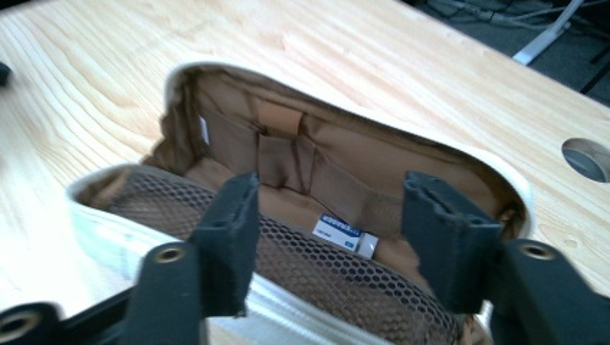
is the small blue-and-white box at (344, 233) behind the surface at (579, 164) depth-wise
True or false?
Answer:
False.
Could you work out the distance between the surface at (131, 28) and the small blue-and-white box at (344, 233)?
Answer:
I'd say 325 mm.
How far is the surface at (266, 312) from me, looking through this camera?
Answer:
I'd estimate 124 mm.
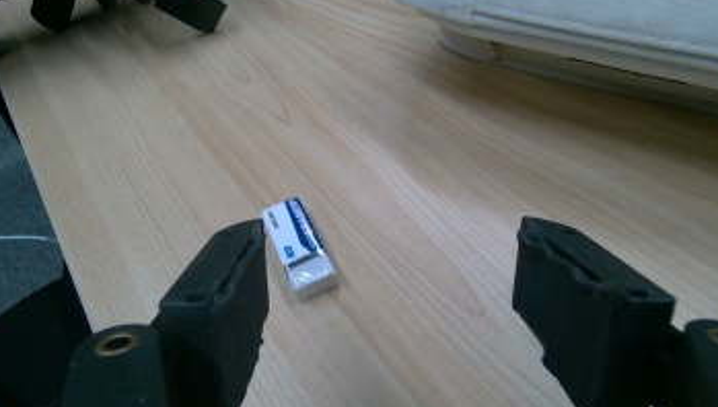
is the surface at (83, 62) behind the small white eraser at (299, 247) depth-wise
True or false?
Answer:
True.
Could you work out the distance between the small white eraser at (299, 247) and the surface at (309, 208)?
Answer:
I'd say 30 mm.
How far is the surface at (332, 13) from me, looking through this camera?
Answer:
I'd estimate 304 mm.
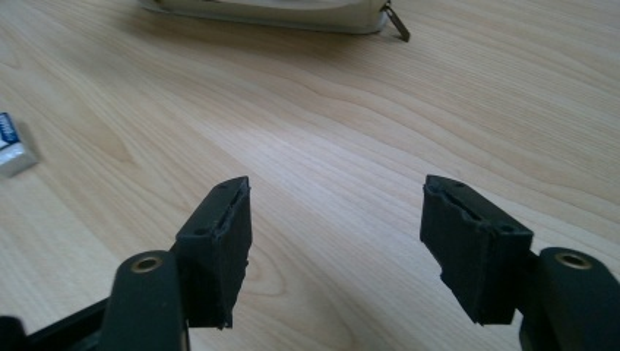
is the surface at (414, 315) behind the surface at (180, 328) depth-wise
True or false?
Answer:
True.
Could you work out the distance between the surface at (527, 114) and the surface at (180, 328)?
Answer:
I'd say 217 mm.
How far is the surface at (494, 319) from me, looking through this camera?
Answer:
I'd estimate 74 mm.
